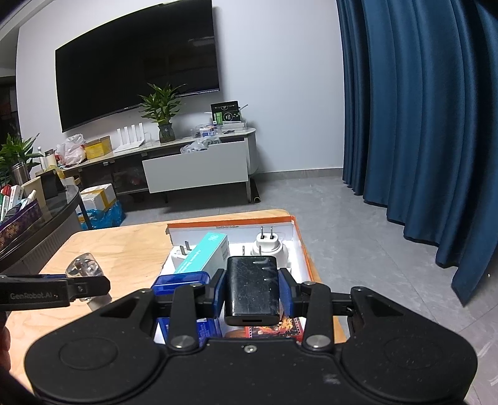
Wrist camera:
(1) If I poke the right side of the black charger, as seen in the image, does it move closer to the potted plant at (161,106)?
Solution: yes
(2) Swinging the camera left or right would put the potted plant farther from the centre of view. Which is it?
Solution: right
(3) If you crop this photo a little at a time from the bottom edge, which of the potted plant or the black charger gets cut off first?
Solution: the black charger
